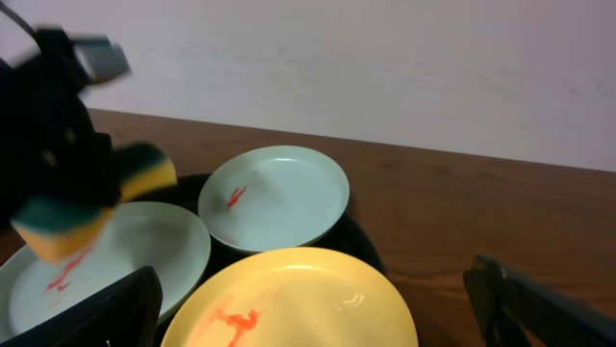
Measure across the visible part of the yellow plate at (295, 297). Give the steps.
Physical size ≈ 17.4 cm
Edges: (190, 297), (400, 297)
Apparent size = 400 − 190 = 210 px
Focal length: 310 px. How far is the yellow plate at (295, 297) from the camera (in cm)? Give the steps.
Distance = focal length × physical size ÷ apparent size = 310 × 17.4 ÷ 210 = 25.7 cm
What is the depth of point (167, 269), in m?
0.306
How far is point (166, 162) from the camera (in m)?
0.267
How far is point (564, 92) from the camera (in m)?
0.488
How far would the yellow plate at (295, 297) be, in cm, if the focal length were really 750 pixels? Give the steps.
Distance = focal length × physical size ÷ apparent size = 750 × 17.4 ÷ 210 = 62.1 cm
